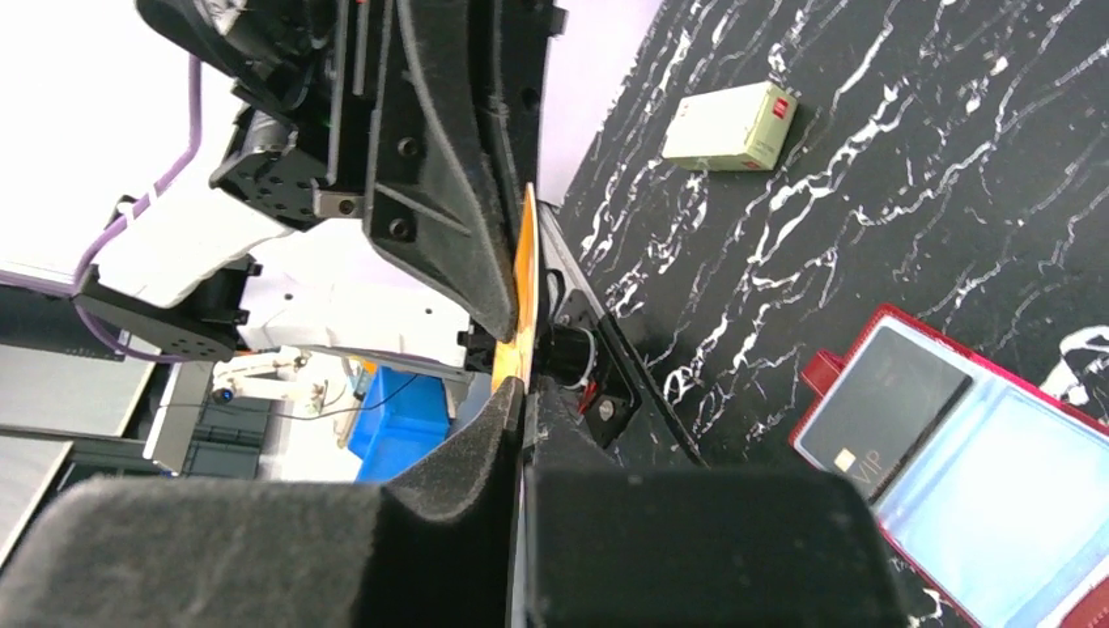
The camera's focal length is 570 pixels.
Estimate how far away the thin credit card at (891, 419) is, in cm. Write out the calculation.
Physical size ≈ 5.4 cm
Endpoints: (840, 380), (923, 443)
Size in the image = sqrt((923 - 840)^2 + (443 - 380)^2) = 104 px
Distance from the camera = focal length * physical size / size in the image = 570 * 5.4 / 104 = 29.6 cm
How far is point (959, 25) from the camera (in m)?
0.334
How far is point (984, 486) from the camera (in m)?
0.260
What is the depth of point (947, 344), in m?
0.293
